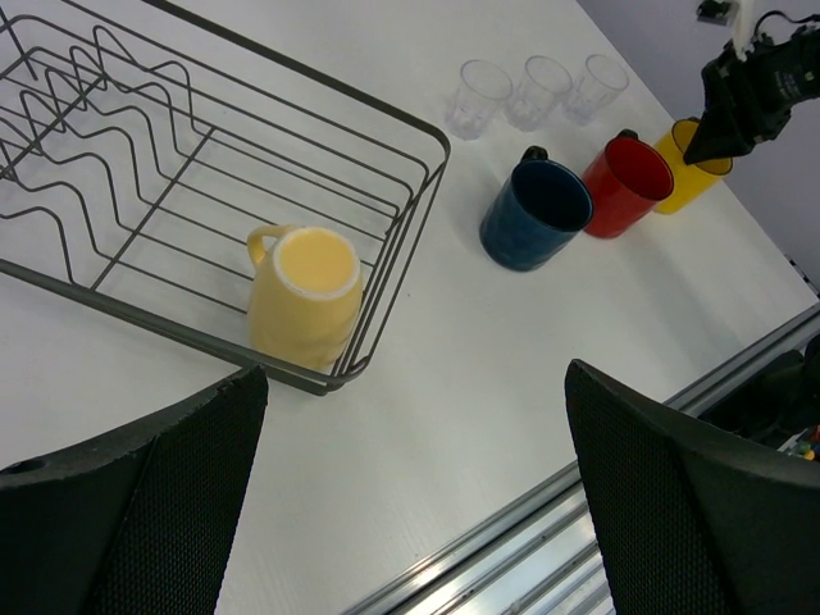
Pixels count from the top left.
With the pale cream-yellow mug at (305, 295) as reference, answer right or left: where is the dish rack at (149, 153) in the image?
left
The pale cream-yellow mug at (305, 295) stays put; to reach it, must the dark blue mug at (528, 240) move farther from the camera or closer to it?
closer
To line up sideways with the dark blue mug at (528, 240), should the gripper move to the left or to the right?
right
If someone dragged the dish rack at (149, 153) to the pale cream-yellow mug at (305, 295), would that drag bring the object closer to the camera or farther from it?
closer
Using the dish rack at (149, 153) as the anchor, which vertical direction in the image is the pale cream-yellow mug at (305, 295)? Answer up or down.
down
